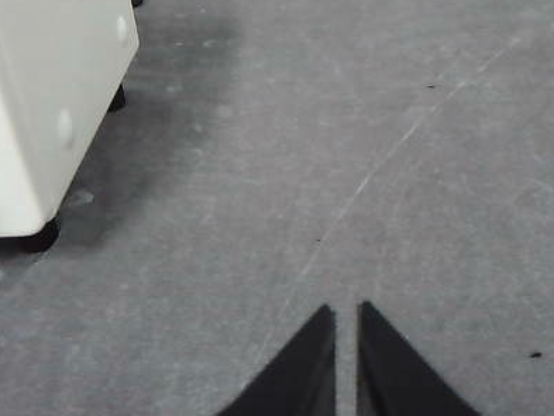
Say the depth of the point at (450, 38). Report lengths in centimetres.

51.6

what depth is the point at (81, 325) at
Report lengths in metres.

0.287

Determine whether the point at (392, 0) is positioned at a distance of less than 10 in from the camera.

no

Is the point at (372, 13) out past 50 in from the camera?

no

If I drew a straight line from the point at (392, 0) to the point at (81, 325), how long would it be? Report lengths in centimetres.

44.4

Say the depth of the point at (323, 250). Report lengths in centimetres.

31.5

